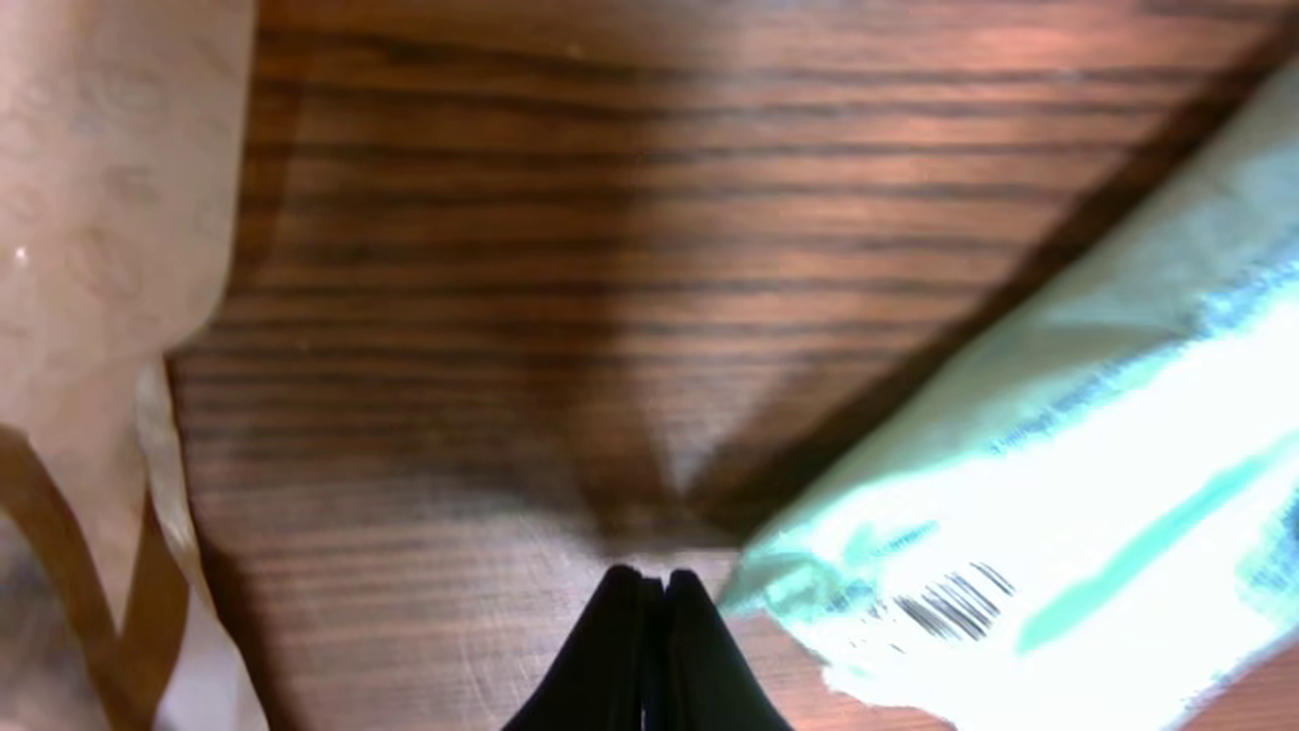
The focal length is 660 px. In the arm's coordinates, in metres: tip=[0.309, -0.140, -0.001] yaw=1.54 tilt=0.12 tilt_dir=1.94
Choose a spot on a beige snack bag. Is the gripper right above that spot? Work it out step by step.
Beige snack bag: pixel (74, 415)
Going straight down, the gripper lands at: (639, 562)
Offset right in the picture ≈ -0.063 m
Offset up in the picture ≈ 0.035 m
Picture right, in the arm's axes = (cos(yaw), sin(yaw)) = (cos(1.54), sin(1.54)) = (0.031, 1.000)
Picture up, in the arm's axes = (-sin(yaw), cos(yaw)) = (-1.000, 0.031)
Move = offset right × picture right + offset up × picture up = -0.063 × (0.031, 1.000) + 0.035 × (-1.000, 0.031) = (-0.037, -0.062) m
Target = tip + move = (0.309, -0.140) + (-0.037, -0.062) = (0.272, -0.202) m
Distance to move = √((-0.037)² + (-0.062)²) = 0.072 m
Lined up (within 0.02 m)? 0.072 ≥ 0.02, so no
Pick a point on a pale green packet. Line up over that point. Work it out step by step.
Pale green packet: pixel (1030, 565)
Going straight down, the gripper lands at: (639, 562)
Offset right in the picture ≈ 0.049 m
Offset up in the picture ≈ 0.012 m
Picture right, in the arm's axes = (cos(yaw), sin(yaw)) = (cos(1.54), sin(1.54)) = (0.031, 1.000)
Picture up, in the arm's axes = (-sin(yaw), cos(yaw)) = (-1.000, 0.031)
Move = offset right × picture right + offset up × picture up = 0.049 × (0.031, 1.000) + 0.012 × (-1.000, 0.031) = (-0.010, 0.049) m
Target = tip + move = (0.309, -0.140) + (-0.010, 0.049) = (0.299, -0.091) m
Distance to move = √((-0.010)² + 0.049²) = 0.050 m
Lined up to begin with (within 0.02 m)? 0.050 ≥ 0.02, so no
